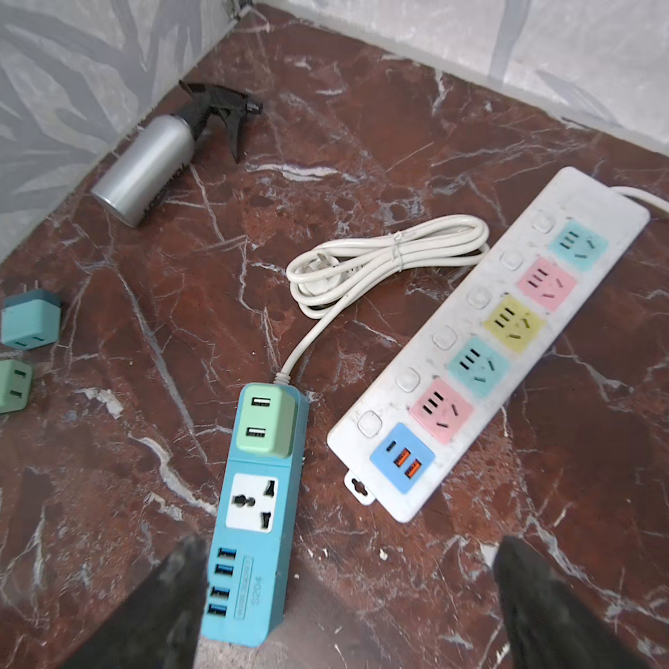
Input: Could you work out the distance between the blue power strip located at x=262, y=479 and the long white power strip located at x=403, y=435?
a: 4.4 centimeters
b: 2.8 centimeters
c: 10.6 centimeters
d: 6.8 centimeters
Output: c
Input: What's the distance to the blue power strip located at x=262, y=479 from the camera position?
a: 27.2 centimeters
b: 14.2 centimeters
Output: a
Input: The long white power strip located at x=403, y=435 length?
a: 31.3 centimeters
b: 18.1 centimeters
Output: a
